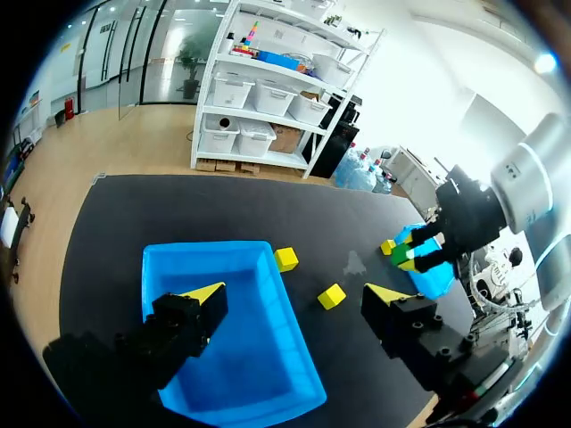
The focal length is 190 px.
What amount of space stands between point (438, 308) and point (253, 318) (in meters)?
0.54

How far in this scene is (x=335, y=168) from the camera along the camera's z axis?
2.01 metres

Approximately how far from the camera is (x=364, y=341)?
0.27 meters

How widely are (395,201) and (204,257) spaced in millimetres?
769

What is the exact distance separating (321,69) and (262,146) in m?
0.83

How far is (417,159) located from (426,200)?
0.82m

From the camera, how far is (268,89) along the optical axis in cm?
111.1

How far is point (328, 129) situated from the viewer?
4.984 feet

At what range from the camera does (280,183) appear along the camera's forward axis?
471mm

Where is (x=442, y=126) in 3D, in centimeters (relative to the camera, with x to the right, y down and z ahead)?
(285.8, -177.1, 245.6)

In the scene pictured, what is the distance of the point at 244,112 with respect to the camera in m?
1.17

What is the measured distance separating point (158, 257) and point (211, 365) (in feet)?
0.51

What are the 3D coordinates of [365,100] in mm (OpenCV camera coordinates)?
(971, -1603, 2066)

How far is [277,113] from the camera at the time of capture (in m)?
1.30

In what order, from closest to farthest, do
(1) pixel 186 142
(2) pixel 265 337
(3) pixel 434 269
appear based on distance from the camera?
(2) pixel 265 337 < (3) pixel 434 269 < (1) pixel 186 142

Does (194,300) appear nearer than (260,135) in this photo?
Yes

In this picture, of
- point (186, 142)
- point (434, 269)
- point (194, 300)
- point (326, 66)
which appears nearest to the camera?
point (194, 300)

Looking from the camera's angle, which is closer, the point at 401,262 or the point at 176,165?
the point at 401,262

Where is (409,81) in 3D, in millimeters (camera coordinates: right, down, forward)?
(1762, -2074, 1876)

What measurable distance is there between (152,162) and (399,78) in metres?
3.23

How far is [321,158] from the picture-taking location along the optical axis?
5.991 ft

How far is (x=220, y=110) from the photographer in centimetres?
109.5

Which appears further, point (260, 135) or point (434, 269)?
point (260, 135)
